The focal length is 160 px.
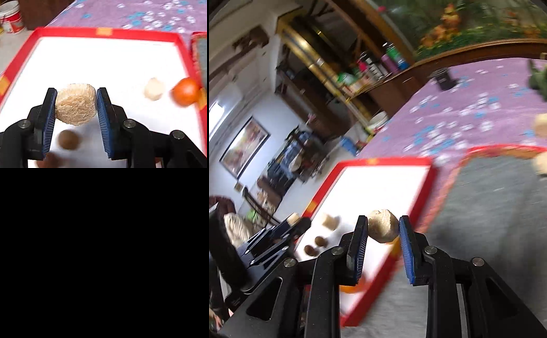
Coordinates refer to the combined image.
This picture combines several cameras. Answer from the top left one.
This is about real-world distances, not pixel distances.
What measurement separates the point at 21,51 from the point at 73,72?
0.092 meters

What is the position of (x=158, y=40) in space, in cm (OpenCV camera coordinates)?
(9.9, -7.2, 27.3)

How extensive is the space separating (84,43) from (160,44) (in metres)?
0.137

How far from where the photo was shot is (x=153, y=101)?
204mm

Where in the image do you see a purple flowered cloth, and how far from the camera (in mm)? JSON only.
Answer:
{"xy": [151, 3], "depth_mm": 398}

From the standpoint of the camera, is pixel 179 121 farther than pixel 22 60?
No

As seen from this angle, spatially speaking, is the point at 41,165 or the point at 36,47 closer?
the point at 41,165

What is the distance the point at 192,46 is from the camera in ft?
0.879

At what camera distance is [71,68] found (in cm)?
24.3

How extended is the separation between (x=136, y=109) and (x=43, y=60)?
164 millimetres

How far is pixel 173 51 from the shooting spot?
262 mm

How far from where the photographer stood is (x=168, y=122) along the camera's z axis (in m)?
0.184

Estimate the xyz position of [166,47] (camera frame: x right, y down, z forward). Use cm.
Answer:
(11.2, -5.7, 26.9)

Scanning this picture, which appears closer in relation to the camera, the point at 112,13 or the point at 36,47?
the point at 36,47

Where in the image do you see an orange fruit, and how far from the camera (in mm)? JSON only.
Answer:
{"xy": [186, 91], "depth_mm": 179}

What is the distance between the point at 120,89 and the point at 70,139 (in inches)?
3.73

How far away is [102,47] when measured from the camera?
0.897 ft

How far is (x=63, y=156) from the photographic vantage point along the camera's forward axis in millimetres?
161

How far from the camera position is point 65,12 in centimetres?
37.4
